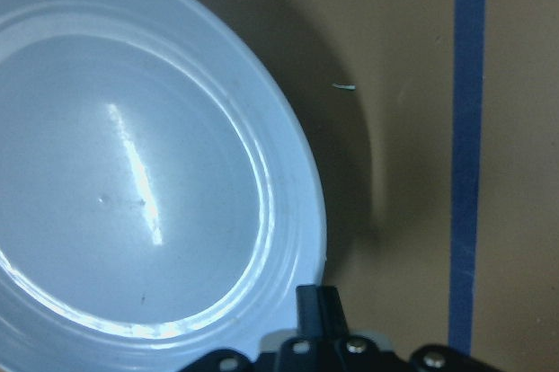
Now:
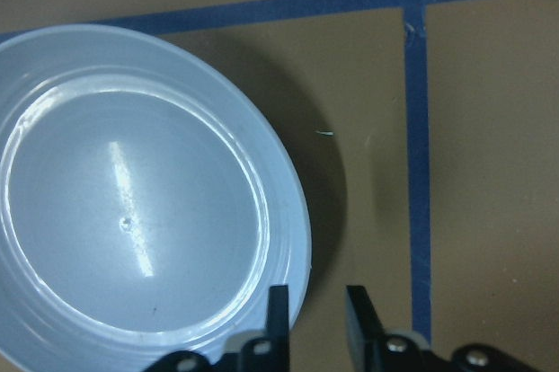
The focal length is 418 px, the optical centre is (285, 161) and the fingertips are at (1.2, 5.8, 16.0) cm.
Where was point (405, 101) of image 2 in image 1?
[453, 41]
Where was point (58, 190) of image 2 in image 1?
[21, 161]
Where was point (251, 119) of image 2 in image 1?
[247, 70]
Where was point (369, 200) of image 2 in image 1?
[400, 173]
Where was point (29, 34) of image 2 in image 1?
out of view
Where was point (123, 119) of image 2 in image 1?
[90, 72]
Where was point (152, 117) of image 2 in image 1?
[125, 69]
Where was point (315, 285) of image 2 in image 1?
[330, 277]
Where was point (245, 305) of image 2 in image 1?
[247, 297]
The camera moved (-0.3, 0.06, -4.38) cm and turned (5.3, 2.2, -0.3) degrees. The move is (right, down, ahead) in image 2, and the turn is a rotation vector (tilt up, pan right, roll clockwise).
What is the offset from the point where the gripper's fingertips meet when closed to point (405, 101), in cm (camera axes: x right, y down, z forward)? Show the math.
Match in image 1: (453, 41)
Lens distortion: small
With the camera's turn undone = (453, 41) rotated by (-5.3, -2.2, 0.3) degrees = (432, 84)
Shift in x = 432 - 405 = 27 px
Pixels from centre = 432 - 285 = 147 px
Depth = (focal length * move right - pixels from centre * move ahead) / shift = (418 * (-0.3) - 147 * (-4.38)) / 27 = (-125.4 - (-643.86)) / 27 = 518.46 / 27 = 19.2 cm
Right of the camera = (x - centre x) * depth / focal length = (405 - 285) * 19.2 / 418 = 5.5 cm
Down from the camera = (y - centre y) * depth / focal length = (101 - 161) * 19.2 / 418 = -2.8 cm
From the fingertips = (right, down, depth) - fingertips = (5.5, -2.8, 19.2) - (1.2, 5.8, 16.0) = (4.3, -8.6, 3.2) cm
Between the fingers? no
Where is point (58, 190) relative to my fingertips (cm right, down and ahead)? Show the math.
Match in image 1: (21, 161)
Lens distortion: small
With the camera's turn undone = (21, 161) rotated by (-5.3, -2.2, 0.3) degrees = (-3, 199)
Shift in x = -3 - 58 = -61 px
Pixels from centre = -3 - 285 = -288 px
Depth = (focal length * move right - pixels from centre * move ahead) / shift = (418 * (-0.3) - (-288) * (-4.38)) / (-61) = (-125.4 - 1261.44) / (-61) = -1386.84 / (-61) = 22.7 cm
Right of the camera = (x - centre x) * depth / focal length = (58 - 285) * 22.7 / 418 = -12.3 cm
Down from the camera = (y - centre y) * depth / focal length = (190 - 161) * 22.7 / 418 = 1.6 cm
From the fingertips = (right, down, depth) - fingertips = (-12.3, 1.6, 22.7) - (1.2, 5.8, 16.0) = (-13.5, -4.2, 6.7) cm
Between the fingers? no
